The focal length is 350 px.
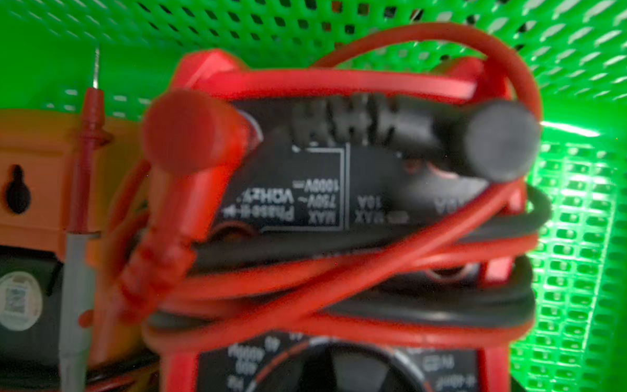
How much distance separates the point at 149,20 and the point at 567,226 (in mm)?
183

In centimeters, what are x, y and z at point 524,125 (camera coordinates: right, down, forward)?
(3.4, -1.1, 5.4)

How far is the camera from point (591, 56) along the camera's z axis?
104 millimetres

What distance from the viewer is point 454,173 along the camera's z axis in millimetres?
62

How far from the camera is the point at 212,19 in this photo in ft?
0.382

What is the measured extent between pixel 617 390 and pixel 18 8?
284mm

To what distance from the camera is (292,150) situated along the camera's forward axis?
67 mm

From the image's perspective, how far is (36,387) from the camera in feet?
0.445

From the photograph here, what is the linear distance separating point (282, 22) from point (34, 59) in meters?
0.109

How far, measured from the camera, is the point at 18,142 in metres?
0.132

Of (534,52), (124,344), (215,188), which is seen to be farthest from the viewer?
(124,344)

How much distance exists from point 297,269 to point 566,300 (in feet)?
0.498

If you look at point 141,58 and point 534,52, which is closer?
point 534,52

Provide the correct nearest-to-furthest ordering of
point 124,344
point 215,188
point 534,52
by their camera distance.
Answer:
point 215,188 < point 534,52 < point 124,344

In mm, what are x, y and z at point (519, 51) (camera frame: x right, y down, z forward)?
(66, -43, 107)

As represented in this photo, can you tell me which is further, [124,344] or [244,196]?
[124,344]

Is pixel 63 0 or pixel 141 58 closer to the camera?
pixel 63 0

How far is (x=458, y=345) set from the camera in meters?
0.064

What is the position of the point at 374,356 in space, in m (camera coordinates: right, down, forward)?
(0.012, 0.028, 0.067)

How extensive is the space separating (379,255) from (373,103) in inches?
1.00

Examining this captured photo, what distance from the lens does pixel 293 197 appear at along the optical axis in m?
0.067

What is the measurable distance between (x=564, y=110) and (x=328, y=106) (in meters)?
0.127

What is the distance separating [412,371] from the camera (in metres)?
0.067
